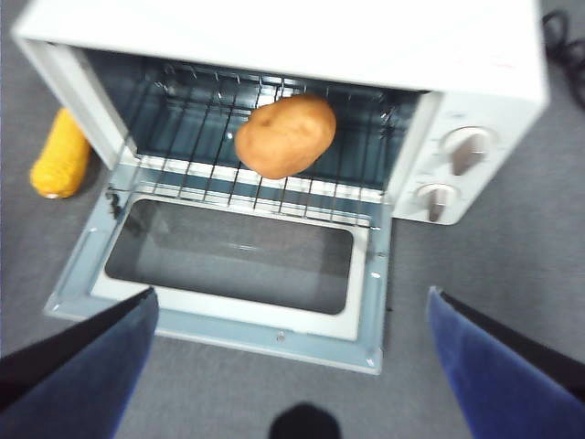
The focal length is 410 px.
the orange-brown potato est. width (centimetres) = 6.3
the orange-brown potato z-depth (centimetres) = 33.2
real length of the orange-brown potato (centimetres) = 9.0
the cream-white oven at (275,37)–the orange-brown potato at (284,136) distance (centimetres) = 7.7
